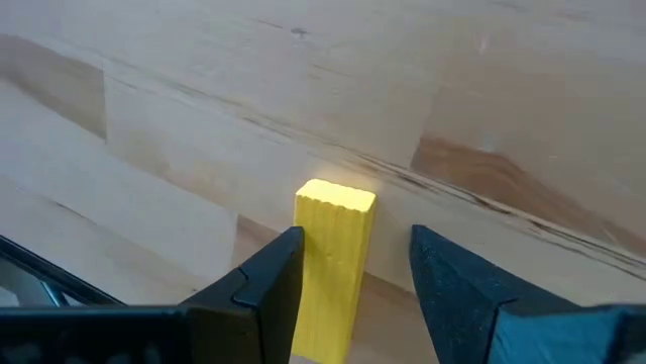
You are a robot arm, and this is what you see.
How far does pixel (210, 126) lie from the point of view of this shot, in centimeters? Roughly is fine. Close to 11 centimeters.
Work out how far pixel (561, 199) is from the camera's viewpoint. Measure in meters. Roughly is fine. That's 0.09 meters.
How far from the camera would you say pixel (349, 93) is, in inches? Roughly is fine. 4 inches, roughly.
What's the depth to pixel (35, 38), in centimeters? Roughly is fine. I'd say 13 centimeters.
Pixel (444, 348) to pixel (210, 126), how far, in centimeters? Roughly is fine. Best guess: 10 centimeters.
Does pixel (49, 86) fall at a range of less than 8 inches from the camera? Yes
